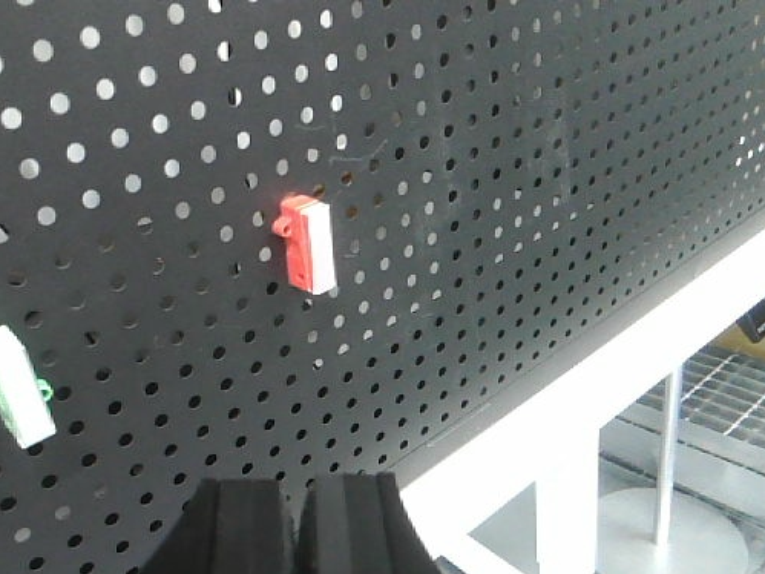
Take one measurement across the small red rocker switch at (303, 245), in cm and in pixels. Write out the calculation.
True size ≈ 4.0 cm
Opposite edges: (299, 193), (307, 293)
Size in the image = √((307 − 299)² + (293 − 193)²) = 100 px
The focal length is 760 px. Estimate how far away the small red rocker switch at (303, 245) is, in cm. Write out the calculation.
Distance from the camera = focal length × true size ÷ size in the image = 760 × 4.0 ÷ 100 = 30.4 cm
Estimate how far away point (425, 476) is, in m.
0.434
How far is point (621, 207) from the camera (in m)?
0.470
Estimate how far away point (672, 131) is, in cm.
47.6
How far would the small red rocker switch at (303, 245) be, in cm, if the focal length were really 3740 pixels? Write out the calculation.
Distance from the camera = focal length × true size ÷ size in the image = 3740 × 4.0 ÷ 100 = 149.6 cm
